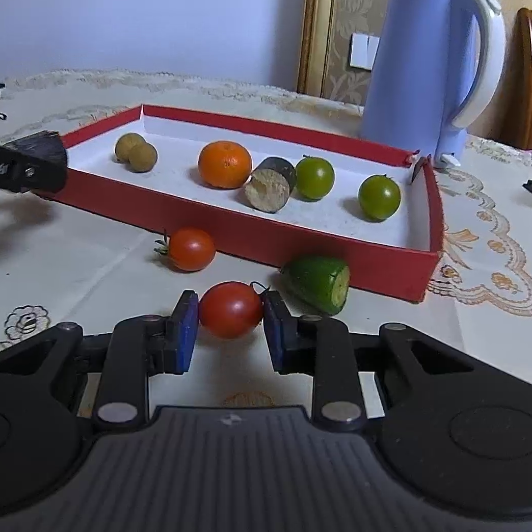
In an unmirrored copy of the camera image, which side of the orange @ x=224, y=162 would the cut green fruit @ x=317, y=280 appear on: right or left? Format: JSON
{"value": "right"}
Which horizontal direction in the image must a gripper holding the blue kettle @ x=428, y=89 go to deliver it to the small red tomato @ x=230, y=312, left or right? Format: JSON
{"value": "left"}
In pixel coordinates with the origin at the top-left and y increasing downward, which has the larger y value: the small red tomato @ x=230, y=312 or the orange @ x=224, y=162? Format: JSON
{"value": "the small red tomato"}
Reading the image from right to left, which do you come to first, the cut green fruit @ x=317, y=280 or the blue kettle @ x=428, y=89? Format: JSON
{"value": "the blue kettle"}
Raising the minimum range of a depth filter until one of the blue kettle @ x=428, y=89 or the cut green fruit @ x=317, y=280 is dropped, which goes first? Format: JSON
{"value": "the cut green fruit"}
